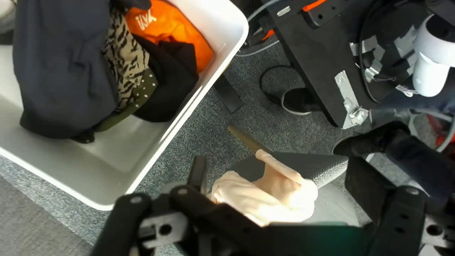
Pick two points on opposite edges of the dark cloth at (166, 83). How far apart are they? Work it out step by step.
True size ≈ 13.0 cm
Opposite edges: (166, 42), (166, 121)
Size in pixels = 121 − 42 = 79 px
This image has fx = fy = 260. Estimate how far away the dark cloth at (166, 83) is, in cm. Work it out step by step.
Distance from the camera = focal length × true size ÷ size in pixels = 260 × 13.0 ÷ 79 = 42.8 cm
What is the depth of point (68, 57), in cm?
28.9
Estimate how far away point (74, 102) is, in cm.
32.1
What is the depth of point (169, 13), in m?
0.411
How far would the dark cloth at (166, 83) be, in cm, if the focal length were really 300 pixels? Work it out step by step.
Distance from the camera = focal length × true size ÷ size in pixels = 300 × 13.0 ÷ 79 = 49.4 cm
